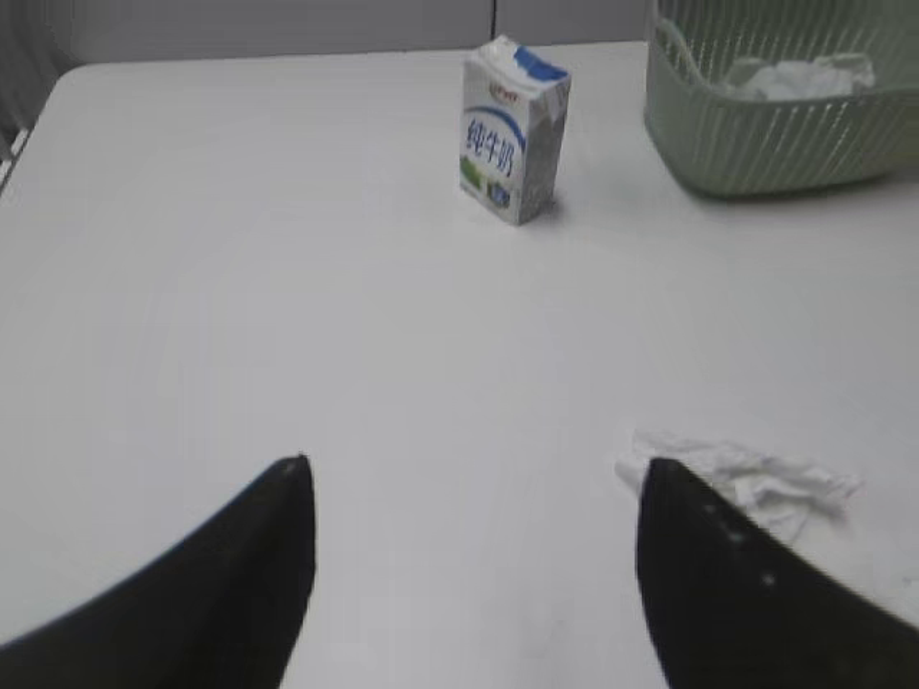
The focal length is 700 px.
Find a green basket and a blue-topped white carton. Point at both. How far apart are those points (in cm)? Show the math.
Green basket: pixel (725, 144), depth ~ 47.8 cm
Blue-topped white carton: pixel (514, 94), depth ~ 43.5 cm
Offset in the image plane ~ 14.7 cm
Depth offset = 47.8 - 43.5 = 4.3 cm
Straight-line distance = sqrt(offset in the image plane**2 + depth offset**2) = sqrt(14.7**2 + 4.3**2) = 15.3 cm
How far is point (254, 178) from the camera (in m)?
0.534
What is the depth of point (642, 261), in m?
0.485
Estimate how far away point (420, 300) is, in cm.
46.1
